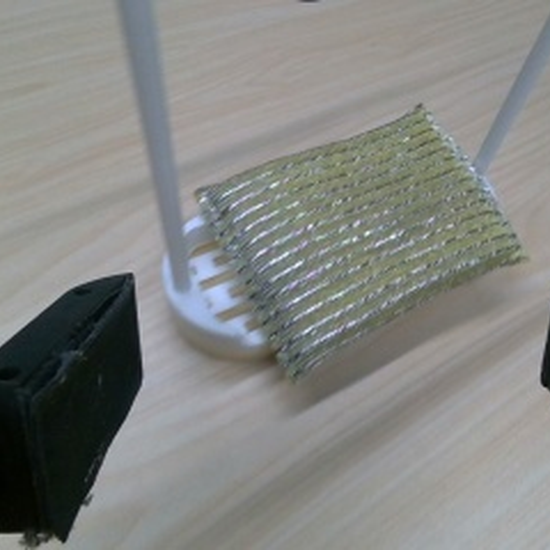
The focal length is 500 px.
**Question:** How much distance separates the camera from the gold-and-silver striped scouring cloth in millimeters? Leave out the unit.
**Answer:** 218

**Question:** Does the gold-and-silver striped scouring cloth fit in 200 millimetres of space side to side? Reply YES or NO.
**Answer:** YES

